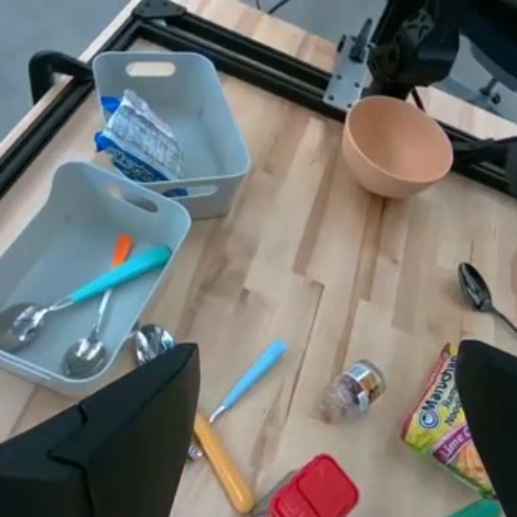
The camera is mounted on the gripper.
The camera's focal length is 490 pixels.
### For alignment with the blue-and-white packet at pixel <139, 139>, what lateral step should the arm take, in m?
0.161m left

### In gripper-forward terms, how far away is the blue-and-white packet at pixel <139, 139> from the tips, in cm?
41.7cm

